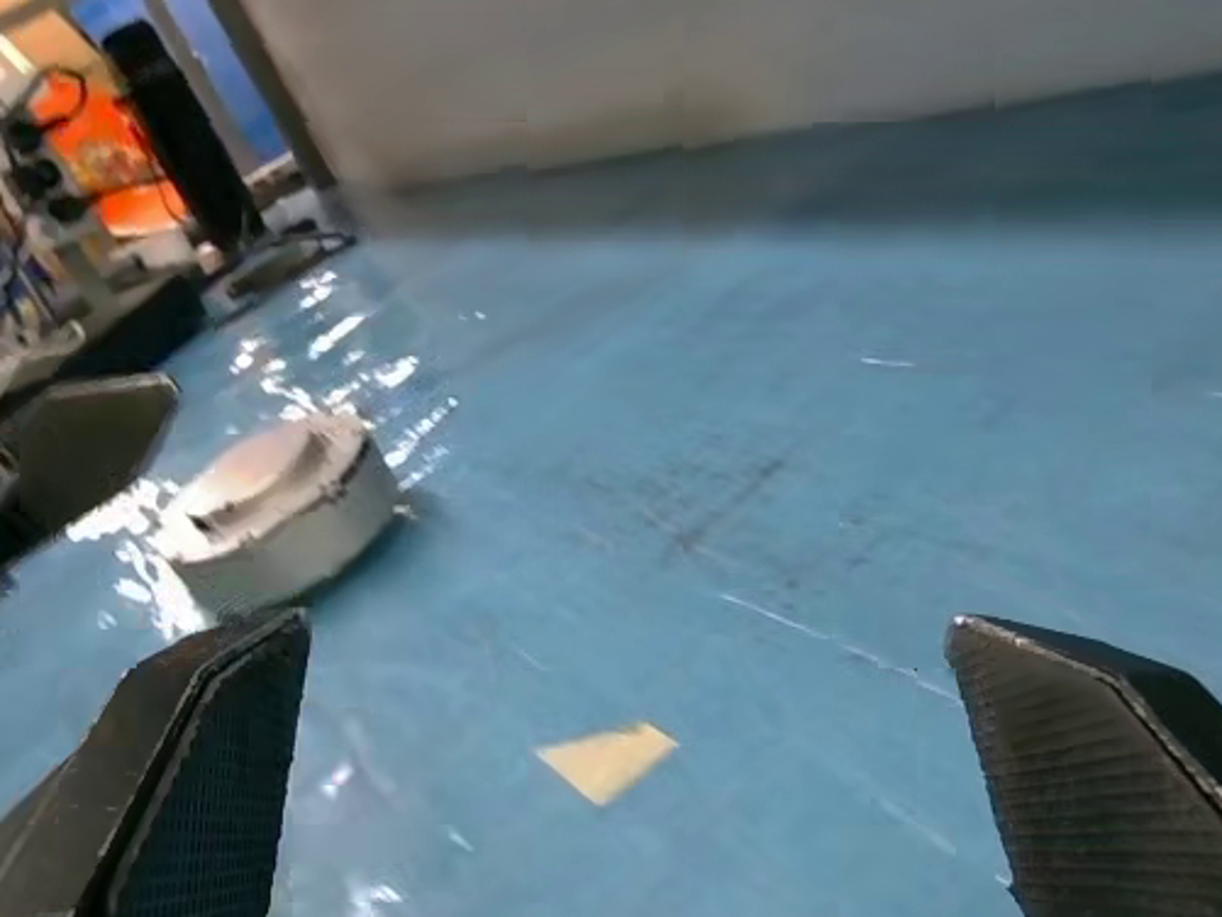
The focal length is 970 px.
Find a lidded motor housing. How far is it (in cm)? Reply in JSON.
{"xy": [276, 510], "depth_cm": 34.6}
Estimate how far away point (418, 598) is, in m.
0.326
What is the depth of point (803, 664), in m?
0.227
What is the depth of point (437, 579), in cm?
32.9
